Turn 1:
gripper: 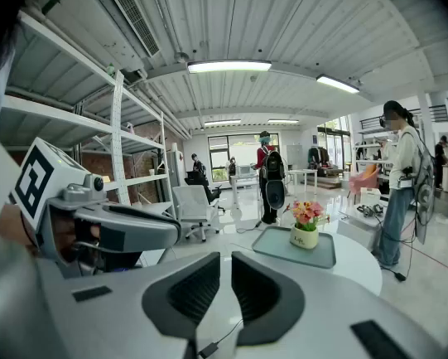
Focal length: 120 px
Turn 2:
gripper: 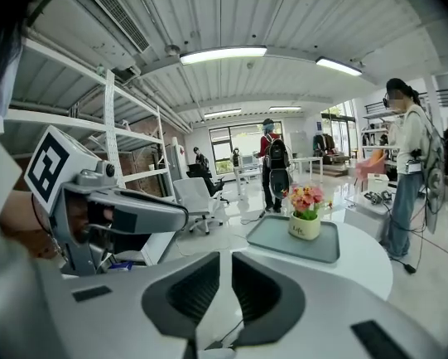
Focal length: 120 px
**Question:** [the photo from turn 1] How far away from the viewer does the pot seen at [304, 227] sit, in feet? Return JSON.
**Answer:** {"result_ft": 1.5}

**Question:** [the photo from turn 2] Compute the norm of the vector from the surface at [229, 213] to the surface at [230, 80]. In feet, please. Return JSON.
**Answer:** {"result_ft": 9.9}

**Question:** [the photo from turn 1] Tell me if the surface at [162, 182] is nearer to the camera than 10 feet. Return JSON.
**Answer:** {"result": true}

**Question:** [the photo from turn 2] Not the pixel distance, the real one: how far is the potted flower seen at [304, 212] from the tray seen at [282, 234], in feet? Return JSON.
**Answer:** {"result_ft": 0.4}

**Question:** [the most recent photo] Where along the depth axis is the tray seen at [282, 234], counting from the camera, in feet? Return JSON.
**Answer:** {"result_ft": 1.5}

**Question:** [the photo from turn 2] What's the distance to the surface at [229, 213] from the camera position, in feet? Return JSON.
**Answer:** {"result_ft": 7.7}

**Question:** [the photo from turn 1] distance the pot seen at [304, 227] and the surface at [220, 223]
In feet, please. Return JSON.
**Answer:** {"result_ft": 6.5}

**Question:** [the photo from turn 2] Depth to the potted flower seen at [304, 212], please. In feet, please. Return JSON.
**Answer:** {"result_ft": 1.3}

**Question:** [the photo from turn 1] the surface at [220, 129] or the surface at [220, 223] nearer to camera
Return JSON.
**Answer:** {"result": "surface at [220, 223]"}

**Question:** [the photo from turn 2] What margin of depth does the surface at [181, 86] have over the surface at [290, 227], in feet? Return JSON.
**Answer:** {"result_ft": 6.7}

